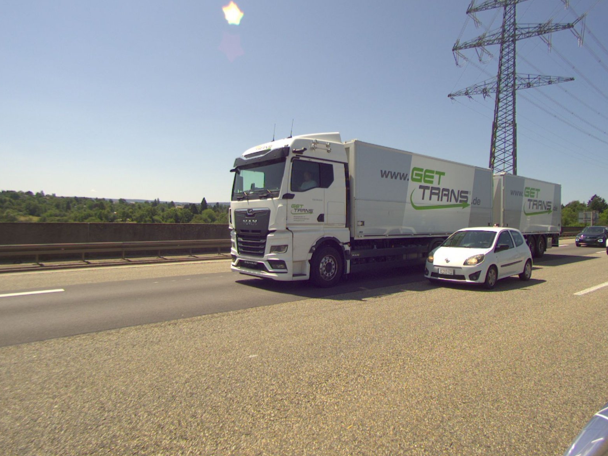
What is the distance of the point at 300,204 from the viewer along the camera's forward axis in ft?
29.2

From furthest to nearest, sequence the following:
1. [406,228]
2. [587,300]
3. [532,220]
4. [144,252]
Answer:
[532,220] → [144,252] → [406,228] → [587,300]

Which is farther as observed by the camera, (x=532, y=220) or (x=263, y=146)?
(x=532, y=220)

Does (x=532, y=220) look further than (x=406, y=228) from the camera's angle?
Yes

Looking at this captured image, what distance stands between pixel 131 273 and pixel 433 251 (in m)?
8.67

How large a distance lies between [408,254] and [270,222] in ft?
15.9

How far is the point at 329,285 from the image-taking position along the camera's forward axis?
936cm

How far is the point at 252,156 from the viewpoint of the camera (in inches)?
376

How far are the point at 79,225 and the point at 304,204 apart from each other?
31.6 ft

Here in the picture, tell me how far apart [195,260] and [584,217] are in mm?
63516

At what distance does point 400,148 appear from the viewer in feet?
36.8

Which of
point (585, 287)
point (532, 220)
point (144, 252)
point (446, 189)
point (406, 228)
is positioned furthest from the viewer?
point (532, 220)

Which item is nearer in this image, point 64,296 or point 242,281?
point 64,296

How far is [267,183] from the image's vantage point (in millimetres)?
11068

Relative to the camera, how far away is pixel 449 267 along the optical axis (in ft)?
31.3

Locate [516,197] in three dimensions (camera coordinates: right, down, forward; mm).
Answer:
(9046, -1237, 16613)

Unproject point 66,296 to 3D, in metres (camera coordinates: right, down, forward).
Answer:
(-4.70, 1.31, 7.62)

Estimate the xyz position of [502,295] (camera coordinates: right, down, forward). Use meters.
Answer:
(4.26, 1.38, 8.40)

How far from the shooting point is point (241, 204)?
9810 millimetres

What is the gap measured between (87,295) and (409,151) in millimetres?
9085

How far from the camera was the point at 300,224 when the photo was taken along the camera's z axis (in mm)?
8794

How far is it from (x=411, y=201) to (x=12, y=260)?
514 inches

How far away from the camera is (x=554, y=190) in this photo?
64.5 feet
